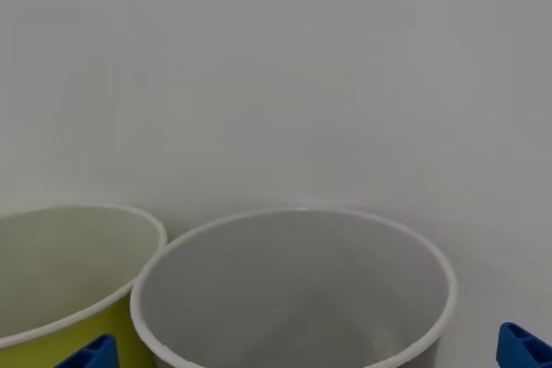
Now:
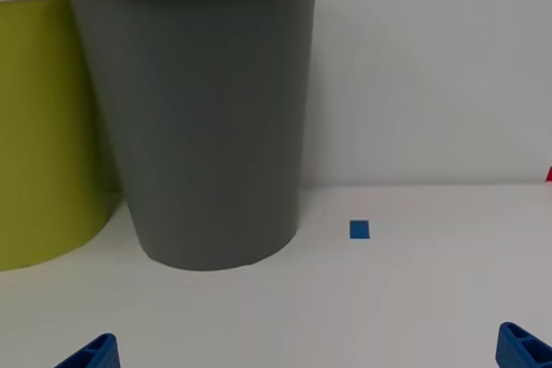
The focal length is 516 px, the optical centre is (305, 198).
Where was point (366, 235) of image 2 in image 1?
out of view
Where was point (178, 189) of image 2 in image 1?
out of view
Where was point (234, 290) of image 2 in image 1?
out of view
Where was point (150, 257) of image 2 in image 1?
out of view
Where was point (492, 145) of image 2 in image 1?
out of view
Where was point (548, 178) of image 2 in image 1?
out of view
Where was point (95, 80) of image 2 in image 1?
out of view
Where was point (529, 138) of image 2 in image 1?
out of view
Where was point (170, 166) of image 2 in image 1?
out of view
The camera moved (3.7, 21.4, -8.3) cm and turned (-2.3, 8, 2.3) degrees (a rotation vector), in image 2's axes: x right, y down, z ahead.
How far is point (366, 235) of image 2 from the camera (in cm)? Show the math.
Same point in image 1: out of view, so can't triangulate
Depth by eye ≈ 49.8 cm
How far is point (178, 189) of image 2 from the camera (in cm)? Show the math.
Same point in image 1: out of view, so can't triangulate
Depth by eye ≈ 41.0 cm
